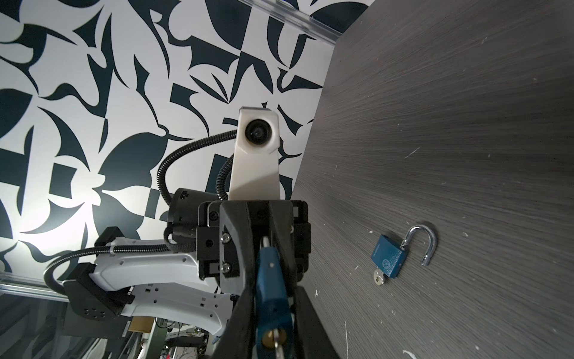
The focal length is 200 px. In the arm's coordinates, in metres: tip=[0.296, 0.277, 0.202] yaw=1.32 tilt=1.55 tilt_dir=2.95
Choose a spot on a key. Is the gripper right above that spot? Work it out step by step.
Key: pixel (276, 338)
Spot straight below the gripper: below the image
Offset right in the image: about 0.007 m
Offset up in the image: about -0.019 m (as if seen from straight overhead; perspective puts the point's pixel above the landing spot)
Image right, in the arm's axes = (cos(yaw), sin(yaw)) = (cos(1.32), sin(1.32)) = (0.248, 0.969)
Image up, in the arm's axes = (-sin(yaw), cos(yaw)) = (-0.969, 0.248)
Move = offset right * image right + offset up * image up = 0.007 * (0.248, 0.969) + (-0.019) * (-0.969, 0.248) = (0.020, 0.002) m
Target = tip + move = (0.296, 0.277) + (0.020, 0.002) = (0.316, 0.279) m
Length of the move = sqrt(0.020^2 + 0.002^2) = 0.02010 m
Lined up (within 0.02 m)? 0.02010 >= 0.02, so no
